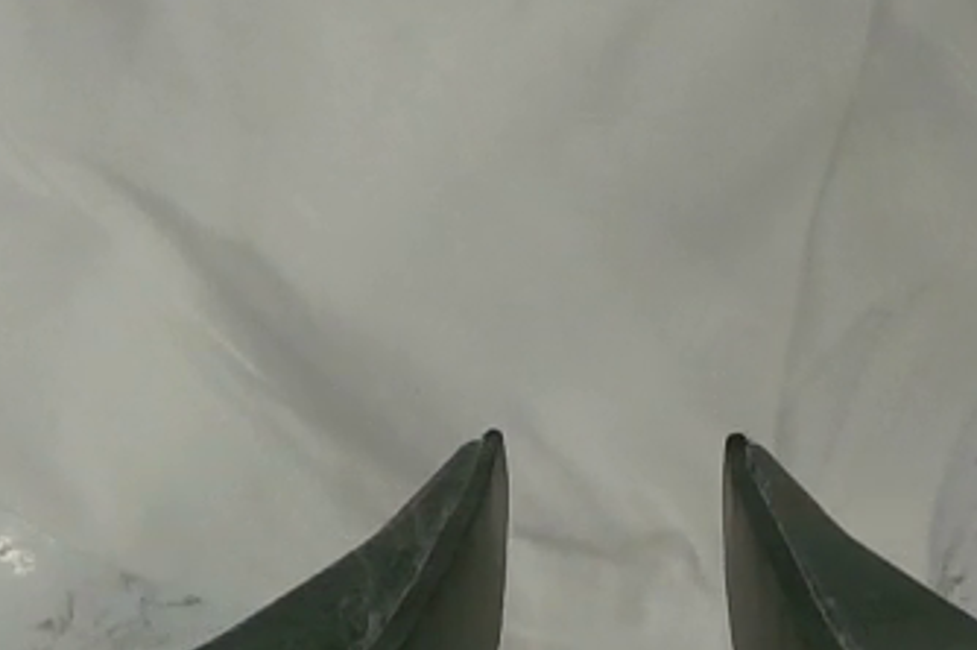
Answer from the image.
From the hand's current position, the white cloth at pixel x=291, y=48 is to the left.
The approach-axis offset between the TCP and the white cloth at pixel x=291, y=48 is 0.099 metres.
